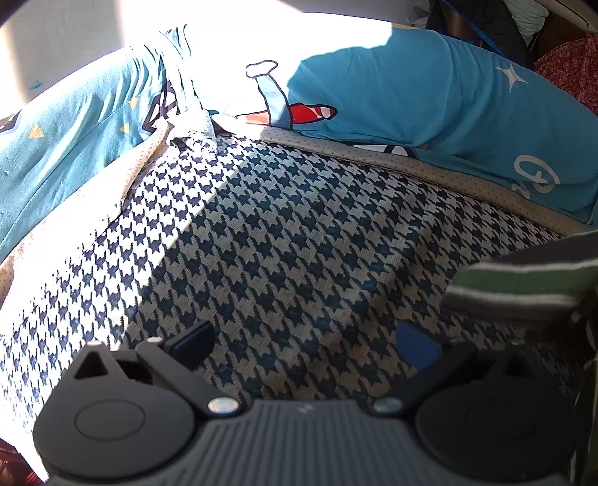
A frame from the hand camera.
Work out how far the houndstooth bed cover at (284,239) is from the camera's viewpoint. Roughly is fine. Tell me briefly. -> Its depth is about 10 in.
So how far is the houndstooth bed cover at (284,239) from pixel (407,267)? Roughly is fine. Tell me briefly. -> Best guess: 4 in.
Pixel (108,214) is how far from the camera? Roughly is fine. Tell me briefly. -> 10 in from the camera.
Need depth of pixel (242,241) from the camera. Roughly is fine. Tell me briefly. -> The camera is 10 in from pixel (242,241).
Pixel (242,241) from pixel (252,328), distance? Roughly is fine. Tell me briefly. -> The distance is about 3 in.
Depth comparison between pixel (252,328) and pixel (103,224): which is farther? Tell me briefly. -> It would be pixel (103,224).
How far off is pixel (407,267) from whoever took this picture? Roughly is fine. Tell me briefly. -> About 9 in from the camera.
